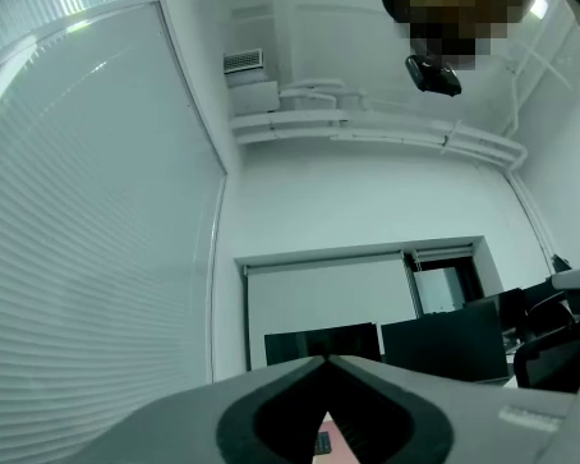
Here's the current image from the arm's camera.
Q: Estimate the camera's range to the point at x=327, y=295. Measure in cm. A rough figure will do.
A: 132cm
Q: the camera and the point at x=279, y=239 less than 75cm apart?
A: No
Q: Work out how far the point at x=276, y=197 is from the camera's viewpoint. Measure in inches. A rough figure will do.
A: 64in
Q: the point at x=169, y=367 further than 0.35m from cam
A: Yes
